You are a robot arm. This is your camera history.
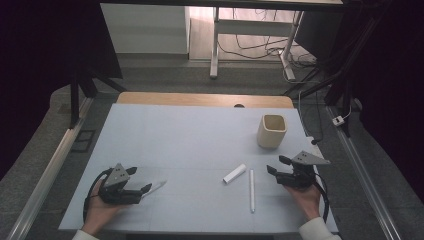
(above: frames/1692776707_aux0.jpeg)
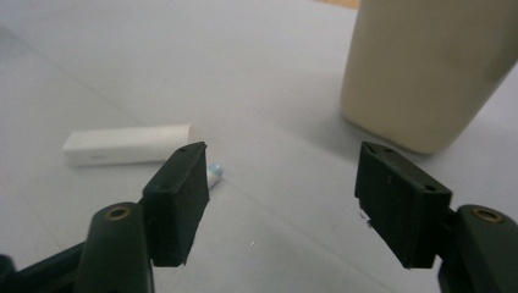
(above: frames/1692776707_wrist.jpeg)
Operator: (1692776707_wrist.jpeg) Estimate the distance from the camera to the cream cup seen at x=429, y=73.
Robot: roughly 14.5 cm
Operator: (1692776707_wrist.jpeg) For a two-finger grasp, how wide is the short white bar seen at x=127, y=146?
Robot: roughly 2.5 cm
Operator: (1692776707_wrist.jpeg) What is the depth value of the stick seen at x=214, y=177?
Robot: roughly 17.2 cm
